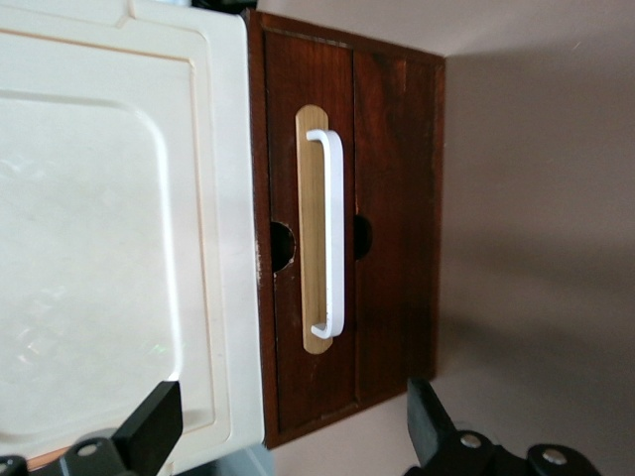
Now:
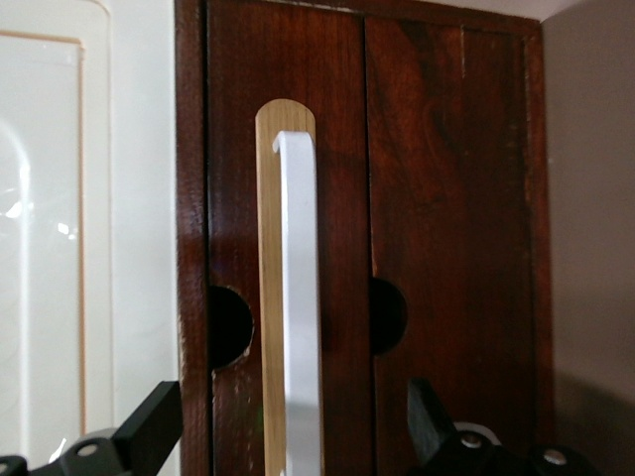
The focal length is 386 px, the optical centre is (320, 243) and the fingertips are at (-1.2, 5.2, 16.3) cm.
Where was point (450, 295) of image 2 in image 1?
[394, 224]
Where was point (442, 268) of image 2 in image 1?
[390, 209]
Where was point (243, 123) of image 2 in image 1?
[288, 120]
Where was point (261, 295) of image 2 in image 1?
[300, 227]
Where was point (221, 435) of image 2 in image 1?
[279, 309]
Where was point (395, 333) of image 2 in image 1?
[365, 246]
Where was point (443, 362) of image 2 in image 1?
[389, 262]
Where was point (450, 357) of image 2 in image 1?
[393, 260]
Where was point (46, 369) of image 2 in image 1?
[183, 276]
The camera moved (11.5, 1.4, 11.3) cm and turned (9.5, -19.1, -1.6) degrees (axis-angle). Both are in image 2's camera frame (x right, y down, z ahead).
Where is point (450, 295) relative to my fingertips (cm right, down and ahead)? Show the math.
In image 1: (394, 224)
Lens distortion: small
Without the rotation = (394, 224) rotated by (-9.5, 19.1, 1.6) degrees = (543, 295)
Disparity in x = 543 - 450 = 93 px
Pixels from centre = 543 - 320 = 223 px
Depth = (focal length · move right - pixels from centre · move ahead) / disparity = (386 · 11.5 - 223 · 11.3) / 93 = (4439 - 2519.9) / 93 = 1919.1 / 93 = 20.6 cm
Right of the camera = (x - centre x) · depth / focal length = (450 - 320) · 20.6 / 386 = 6.9 cm
Down from the camera = (y - centre y) · depth / focal length = (295 - 243) · 20.6 / 386 = 2.8 cm
Offset = (right, down, depth) - fingertips = (6.9, 2.8, 20.6) - (-1.2, 5.2, 16.3) = (8.1, -2.4, 4.3) cm
Between the fingers? no
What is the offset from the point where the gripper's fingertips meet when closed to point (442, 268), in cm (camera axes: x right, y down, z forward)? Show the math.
In image 1: (390, 209)
Lens distortion: small
Without the rotation = (390, 209) rotated by (-9.5, 19.1, 1.6) degrees = (538, 278)
Disparity in x = 538 - 442 = 96 px
Pixels from centre = 538 - 320 = 218 px
Depth = (focal length · move right - pixels from centre · move ahead) / disparity = (386 · 11.5 - 218 · 11.3) / 96 = (4439 - 2463.4) / 96 = 1975.6 / 96 = 20.6 cm
Right of the camera = (x - centre x) · depth / focal length = (442 - 320) · 20.6 / 386 = 6.5 cm
Down from the camera = (y - centre y) · depth / focal length = (268 - 243) · 20.6 / 386 = 1.3 cm
Offset = (right, down, depth) - fingertips = (6.5, 1.3, 20.6) - (-1.2, 5.2, 16.3) = (7.7, -3.9, 4.3) cm
Between the fingers? no
